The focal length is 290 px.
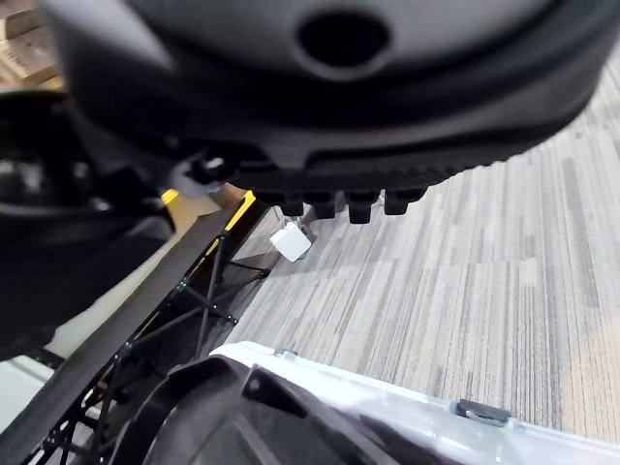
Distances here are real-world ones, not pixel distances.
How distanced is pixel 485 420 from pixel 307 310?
3.517 feet

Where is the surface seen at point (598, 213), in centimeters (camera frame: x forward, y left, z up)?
(71.1, -69.0, 6.2)

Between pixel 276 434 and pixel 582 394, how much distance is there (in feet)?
2.130

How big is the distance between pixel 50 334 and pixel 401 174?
11.4cm

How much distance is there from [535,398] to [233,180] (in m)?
0.746

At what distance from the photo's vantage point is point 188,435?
0.229m

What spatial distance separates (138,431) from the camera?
25.1 cm

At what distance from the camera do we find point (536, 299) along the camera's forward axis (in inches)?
26.82

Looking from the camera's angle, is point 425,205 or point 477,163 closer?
point 477,163

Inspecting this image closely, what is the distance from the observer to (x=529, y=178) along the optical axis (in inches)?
35.26

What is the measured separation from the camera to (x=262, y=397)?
19.0 centimetres

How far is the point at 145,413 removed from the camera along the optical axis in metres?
0.255

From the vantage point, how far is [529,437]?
0.121 metres

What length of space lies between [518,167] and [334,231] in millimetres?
761

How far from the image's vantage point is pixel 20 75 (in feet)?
4.685

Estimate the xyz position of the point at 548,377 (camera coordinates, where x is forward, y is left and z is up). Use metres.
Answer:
(0.578, -0.459, -0.275)

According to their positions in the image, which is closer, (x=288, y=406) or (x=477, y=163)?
(x=477, y=163)

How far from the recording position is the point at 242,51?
45 millimetres

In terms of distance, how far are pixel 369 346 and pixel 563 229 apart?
0.605 m

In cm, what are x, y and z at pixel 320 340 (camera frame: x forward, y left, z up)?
(103.5, -1.0, -36.2)

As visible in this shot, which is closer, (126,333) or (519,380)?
(519,380)

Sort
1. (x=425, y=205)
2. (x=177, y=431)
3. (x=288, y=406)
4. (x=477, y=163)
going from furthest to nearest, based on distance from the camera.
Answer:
(x=425, y=205) > (x=177, y=431) > (x=288, y=406) > (x=477, y=163)

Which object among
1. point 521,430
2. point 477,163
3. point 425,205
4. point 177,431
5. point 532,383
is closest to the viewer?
point 477,163
